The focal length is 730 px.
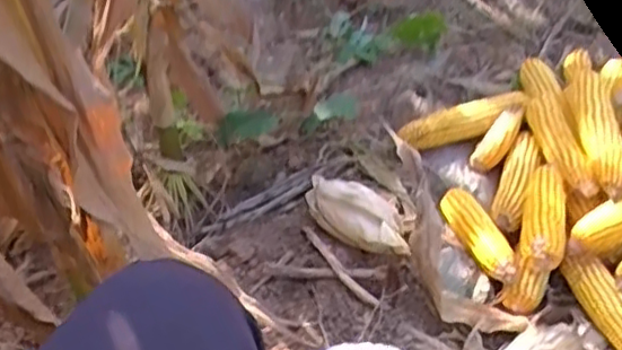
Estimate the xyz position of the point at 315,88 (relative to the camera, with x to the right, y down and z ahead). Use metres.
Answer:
(0.007, -0.145, 1.229)

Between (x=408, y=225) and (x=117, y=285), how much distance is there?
1.980 ft

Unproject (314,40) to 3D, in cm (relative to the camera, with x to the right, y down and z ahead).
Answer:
(0.7, -27.2, 147.7)

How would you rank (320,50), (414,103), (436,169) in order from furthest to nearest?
(320,50) > (414,103) > (436,169)

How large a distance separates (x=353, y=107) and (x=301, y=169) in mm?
154

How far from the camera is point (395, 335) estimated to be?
94.5cm

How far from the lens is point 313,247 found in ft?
3.371

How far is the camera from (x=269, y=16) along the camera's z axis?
157.0cm

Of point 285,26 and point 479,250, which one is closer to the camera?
point 479,250

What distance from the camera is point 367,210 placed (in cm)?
98.9

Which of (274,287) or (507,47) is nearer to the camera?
(274,287)

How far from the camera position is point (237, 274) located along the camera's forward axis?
3.371 ft

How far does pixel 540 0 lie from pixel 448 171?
50.5 centimetres

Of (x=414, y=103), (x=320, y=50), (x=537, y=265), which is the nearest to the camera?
(x=537, y=265)

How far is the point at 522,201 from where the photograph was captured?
1024 millimetres

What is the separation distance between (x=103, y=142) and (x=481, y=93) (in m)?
0.789

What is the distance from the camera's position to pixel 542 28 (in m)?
1.382

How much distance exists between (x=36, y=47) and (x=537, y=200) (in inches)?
26.43

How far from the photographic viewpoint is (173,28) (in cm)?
100.4

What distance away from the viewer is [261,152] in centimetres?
116.6

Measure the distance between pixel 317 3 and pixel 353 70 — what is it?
0.282 m

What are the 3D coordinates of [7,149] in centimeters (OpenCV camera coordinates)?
(-30.9, -2.6, 73.0)

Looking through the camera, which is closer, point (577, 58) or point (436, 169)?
point (436, 169)
